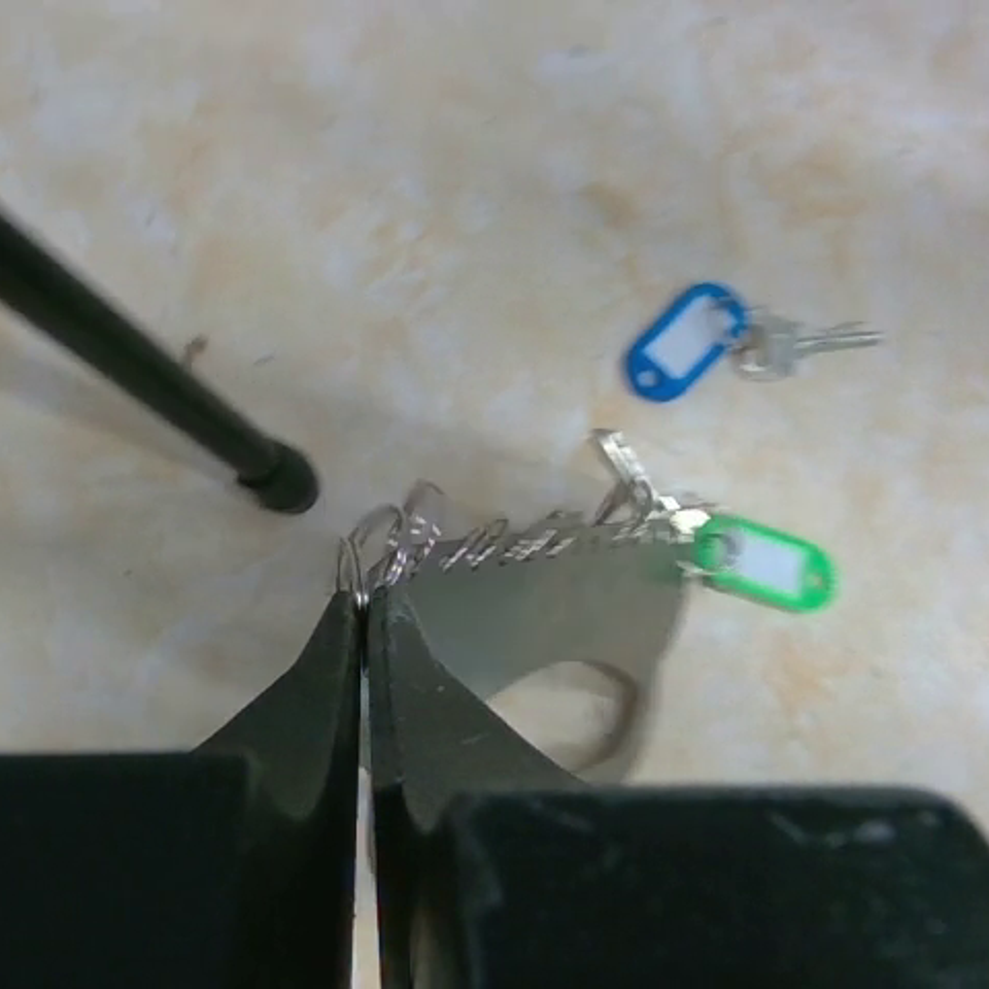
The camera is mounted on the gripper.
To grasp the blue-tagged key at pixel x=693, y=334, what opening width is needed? The blue-tagged key at pixel x=693, y=334: about 2.3 centimetres.
